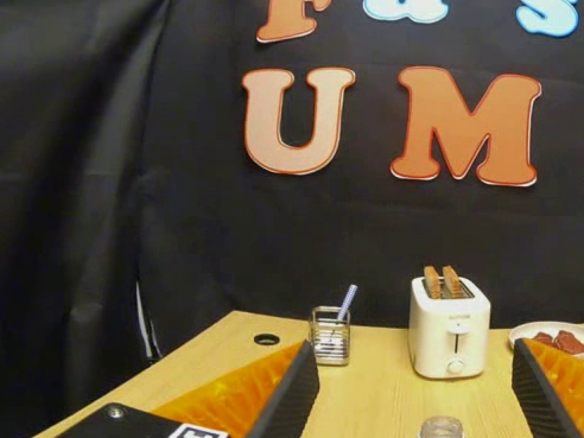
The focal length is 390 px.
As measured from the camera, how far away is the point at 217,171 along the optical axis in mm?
1026

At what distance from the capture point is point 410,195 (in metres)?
0.87

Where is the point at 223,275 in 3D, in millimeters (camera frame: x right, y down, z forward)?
(-194, 178, 1057)

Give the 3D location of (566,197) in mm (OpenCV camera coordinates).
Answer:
(647, -48, 759)

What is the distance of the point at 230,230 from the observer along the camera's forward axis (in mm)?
1027

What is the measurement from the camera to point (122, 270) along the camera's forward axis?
947 mm

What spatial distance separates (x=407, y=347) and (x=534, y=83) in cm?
77.3

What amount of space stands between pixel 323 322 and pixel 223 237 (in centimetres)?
44.2

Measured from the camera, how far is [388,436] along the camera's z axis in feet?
1.41

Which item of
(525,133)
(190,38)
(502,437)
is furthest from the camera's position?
(190,38)

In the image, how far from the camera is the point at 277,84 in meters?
0.96

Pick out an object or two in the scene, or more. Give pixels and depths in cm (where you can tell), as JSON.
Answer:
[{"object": "white toaster", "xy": [449, 324], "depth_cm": 53.7}, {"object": "wire holder", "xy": [330, 334]}, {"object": "wooden table", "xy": [370, 431], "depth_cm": 44.4}]

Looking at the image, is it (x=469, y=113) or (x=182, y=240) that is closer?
(x=469, y=113)

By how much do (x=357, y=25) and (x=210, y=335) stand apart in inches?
36.29

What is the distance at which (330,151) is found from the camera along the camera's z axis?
3.024ft

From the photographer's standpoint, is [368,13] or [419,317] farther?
[368,13]

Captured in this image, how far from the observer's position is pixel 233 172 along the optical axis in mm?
1013

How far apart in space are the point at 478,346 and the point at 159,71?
108.4cm
